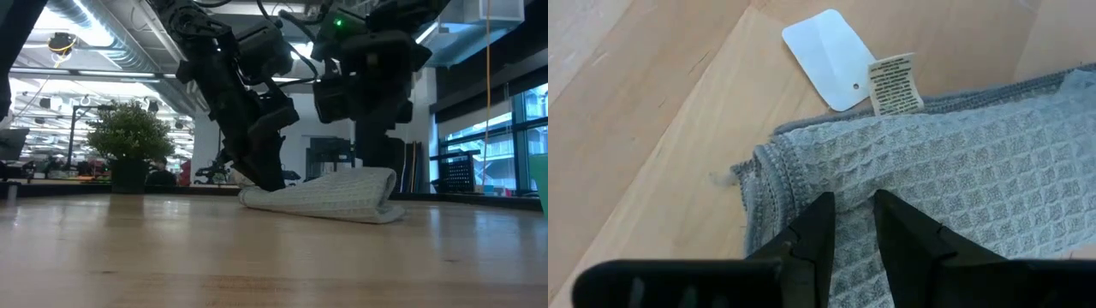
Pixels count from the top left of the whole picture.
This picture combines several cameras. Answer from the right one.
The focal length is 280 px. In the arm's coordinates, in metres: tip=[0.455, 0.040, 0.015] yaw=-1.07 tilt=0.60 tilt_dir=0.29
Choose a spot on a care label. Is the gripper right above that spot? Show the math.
Care label: pixel (894, 84)
Where the gripper would land: (849, 205)
Error right in the picture ≈ 0.027 m
Error up in the picture ≈ 0.062 m
Picture right, in the arm's axes = (cos(yaw), sin(yaw)) = (cos(-1.07), sin(-1.07)) = (0.480, -0.877)
Picture up, in the arm's axes = (-sin(yaw), cos(yaw)) = (0.877, 0.480)
Move = error right × picture right + error up × picture up = 0.027 × (0.480, -0.877) + 0.062 × (0.877, 0.480) = (0.067, 0.006) m
Target = tip + move = (0.455, 0.040) + (0.067, 0.006) = (0.522, 0.046) m
Distance to move = √(0.067² + 0.006²) = 0.067 m
Lined up (within 0.02 m)? 0.067 ≥ 0.02, so no
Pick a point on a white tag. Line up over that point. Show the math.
White tag: pixel (826, 57)
Where the gripper would land: (849, 205)
Error right in the picture ≈ -0.007 m
Error up in the picture ≈ 0.075 m
Picture right, in the arm's axes = (cos(yaw), sin(yaw)) = (cos(-1.07), sin(-1.07)) = (0.480, -0.877)
Picture up, in the arm's axes = (-sin(yaw), cos(yaw)) = (0.877, 0.480)
Move = error right × picture right + error up × picture up = -0.007 × (0.480, -0.877) + 0.075 × (0.877, 0.480) = (0.062, 0.042) m
Target = tip + move = (0.455, 0.040) + (0.062, 0.042) = (0.517, 0.082) m
Distance to move = √(0.062² + 0.042²) = 0.075 m
Already lined up (within 0.02 m)? 0.075 ≥ 0.02, so no
